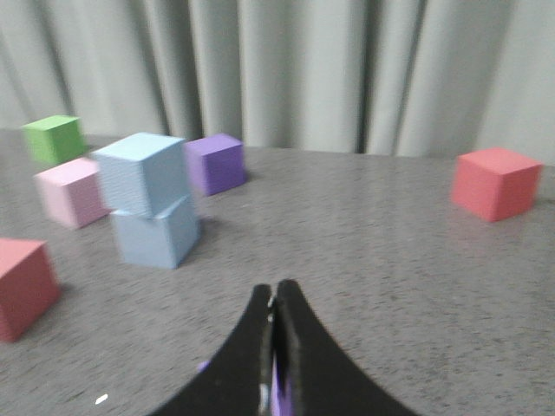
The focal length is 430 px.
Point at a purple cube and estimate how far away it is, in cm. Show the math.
Position in the image: (214, 156)
Endpoints: (209, 137), (223, 190)
Size in pixels = √((223 − 209)² + (190 − 137)²) = 55 px
Actual size ≈ 7.6 cm
Distance from the camera = focal length × actual size / size in pixels = 430 × 7.6 / 55 = 59.4 cm
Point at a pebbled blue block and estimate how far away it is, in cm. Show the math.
Position in the image: (159, 242)
Endpoints: (118, 244), (199, 228)
Size in pixels = √((199 − 118)² + (244 − 228)²) = 83 px
Actual size ≈ 8.5 cm
Distance from the camera = focal length × actual size / size in pixels = 430 × 8.5 / 83 = 44.0 cm
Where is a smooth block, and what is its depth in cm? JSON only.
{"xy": [496, 179], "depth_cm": 45.7}
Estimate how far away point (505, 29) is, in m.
0.565
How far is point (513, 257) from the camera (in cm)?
42.2
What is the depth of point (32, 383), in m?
0.322
